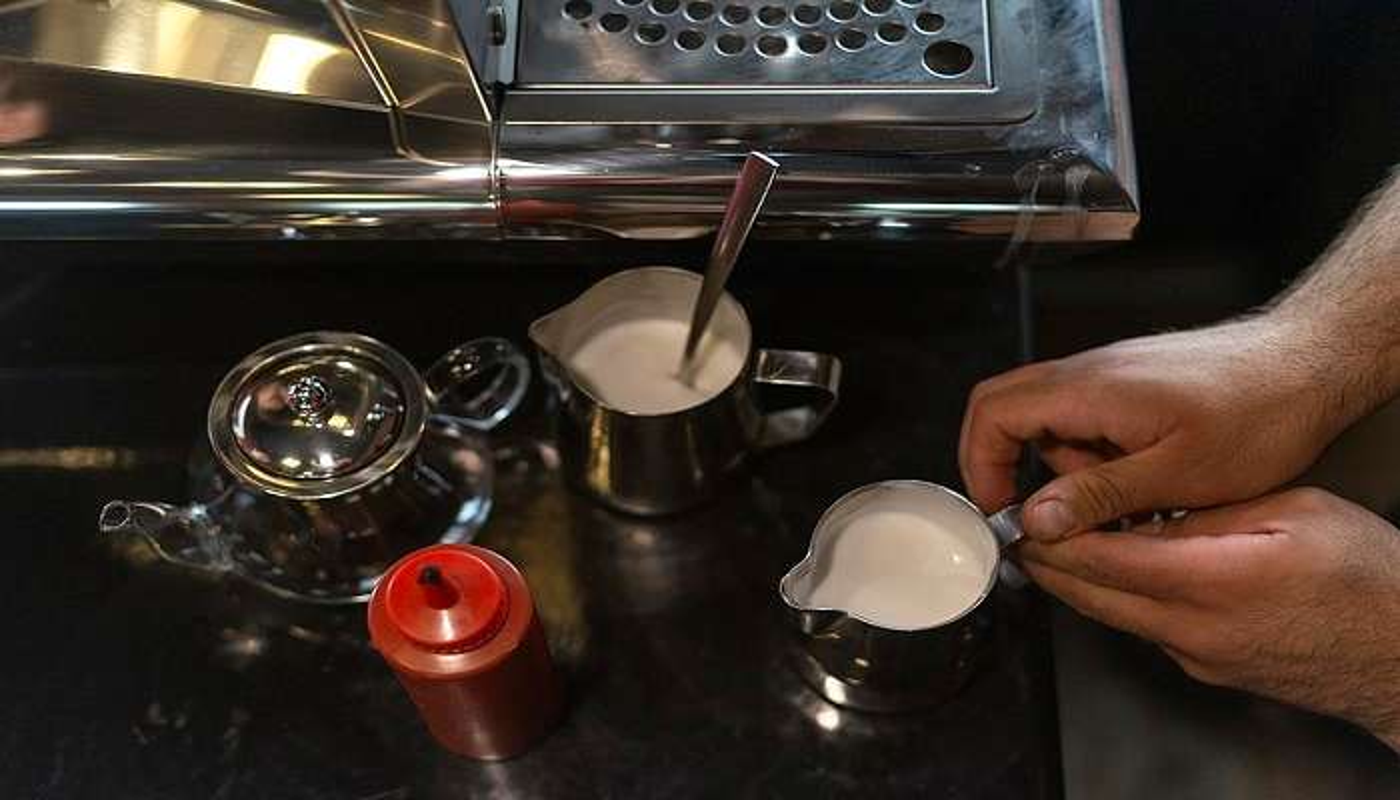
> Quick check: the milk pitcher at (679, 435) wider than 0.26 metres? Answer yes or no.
No
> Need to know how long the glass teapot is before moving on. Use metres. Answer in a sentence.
That's around 0.189 metres.
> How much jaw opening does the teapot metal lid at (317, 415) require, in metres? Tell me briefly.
Close to 0.090 metres.
